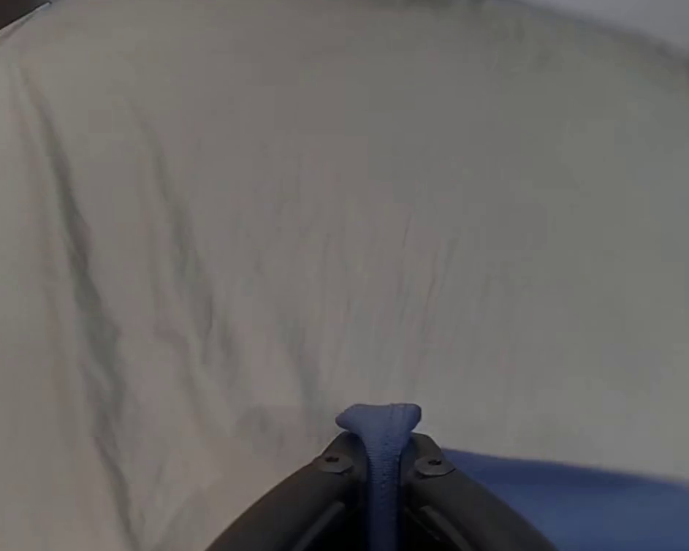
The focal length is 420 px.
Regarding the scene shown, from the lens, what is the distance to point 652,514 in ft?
0.493

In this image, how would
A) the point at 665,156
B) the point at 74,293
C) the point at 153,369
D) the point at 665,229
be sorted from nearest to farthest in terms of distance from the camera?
the point at 153,369, the point at 74,293, the point at 665,229, the point at 665,156

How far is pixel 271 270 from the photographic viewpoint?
0.786 feet

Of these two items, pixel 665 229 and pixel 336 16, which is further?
pixel 336 16

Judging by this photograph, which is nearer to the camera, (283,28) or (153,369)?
(153,369)

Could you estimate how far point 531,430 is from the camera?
18.5 cm

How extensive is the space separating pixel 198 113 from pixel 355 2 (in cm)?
46.3

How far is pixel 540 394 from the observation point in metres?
0.198

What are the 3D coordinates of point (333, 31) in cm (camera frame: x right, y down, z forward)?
(-2.3, -33.8, 51.3)

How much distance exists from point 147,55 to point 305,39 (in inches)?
8.12

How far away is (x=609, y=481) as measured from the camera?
0.544 feet

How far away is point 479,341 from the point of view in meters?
0.217

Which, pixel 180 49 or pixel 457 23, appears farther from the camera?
pixel 457 23

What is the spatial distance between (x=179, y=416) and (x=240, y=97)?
0.994 feet

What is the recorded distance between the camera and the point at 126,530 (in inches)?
5.69

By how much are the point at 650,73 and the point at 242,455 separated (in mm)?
925

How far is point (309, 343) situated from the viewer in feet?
0.693

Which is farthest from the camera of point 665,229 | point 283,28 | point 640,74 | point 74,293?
point 640,74

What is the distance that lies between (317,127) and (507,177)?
0.166 metres

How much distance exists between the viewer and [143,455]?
167 millimetres

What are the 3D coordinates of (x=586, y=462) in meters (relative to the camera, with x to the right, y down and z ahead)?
(0.119, 0.097, 0.174)

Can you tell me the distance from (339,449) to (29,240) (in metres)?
0.266

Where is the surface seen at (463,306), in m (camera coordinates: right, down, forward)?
(0.068, 0.018, 0.232)
